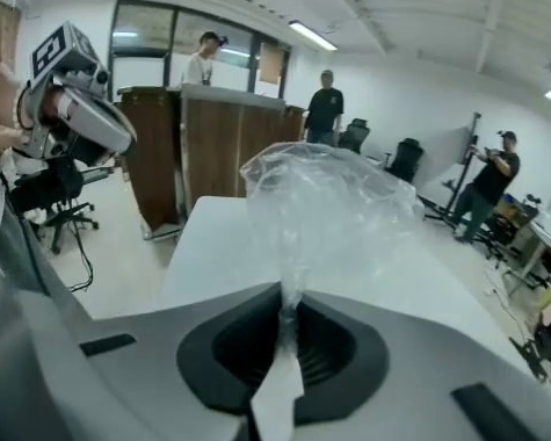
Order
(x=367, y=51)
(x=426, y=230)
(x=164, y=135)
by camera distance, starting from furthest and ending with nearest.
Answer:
(x=367, y=51)
(x=426, y=230)
(x=164, y=135)

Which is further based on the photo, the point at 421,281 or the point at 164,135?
the point at 164,135

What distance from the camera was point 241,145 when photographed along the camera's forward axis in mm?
1140

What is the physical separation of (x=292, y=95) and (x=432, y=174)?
3.571 meters

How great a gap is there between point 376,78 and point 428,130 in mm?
1536

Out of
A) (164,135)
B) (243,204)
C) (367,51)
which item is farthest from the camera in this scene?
(367,51)

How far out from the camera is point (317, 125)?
2.207 metres

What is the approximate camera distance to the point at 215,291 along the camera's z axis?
0.812 feet

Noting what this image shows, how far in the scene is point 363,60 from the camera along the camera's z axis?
2574mm

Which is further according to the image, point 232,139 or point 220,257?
point 232,139

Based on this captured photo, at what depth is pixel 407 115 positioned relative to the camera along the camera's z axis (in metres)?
2.431

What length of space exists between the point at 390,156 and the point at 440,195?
123.7 centimetres

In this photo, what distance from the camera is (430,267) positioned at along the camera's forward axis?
329mm

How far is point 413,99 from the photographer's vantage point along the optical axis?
87.74 inches

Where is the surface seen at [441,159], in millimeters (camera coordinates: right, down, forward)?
(2990, -1021, 2253)

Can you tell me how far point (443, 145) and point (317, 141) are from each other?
2407mm

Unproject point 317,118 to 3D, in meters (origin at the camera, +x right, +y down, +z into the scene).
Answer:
(0.583, -1.430, 2.169)

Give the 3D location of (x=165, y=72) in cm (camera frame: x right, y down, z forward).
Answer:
(-206.5, -258.9, 222.3)

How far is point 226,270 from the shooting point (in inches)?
11.22

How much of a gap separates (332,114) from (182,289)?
2595 millimetres

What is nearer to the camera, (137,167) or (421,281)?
(421,281)

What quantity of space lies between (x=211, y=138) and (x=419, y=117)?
3.598m

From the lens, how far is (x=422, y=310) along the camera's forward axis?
0.798 ft
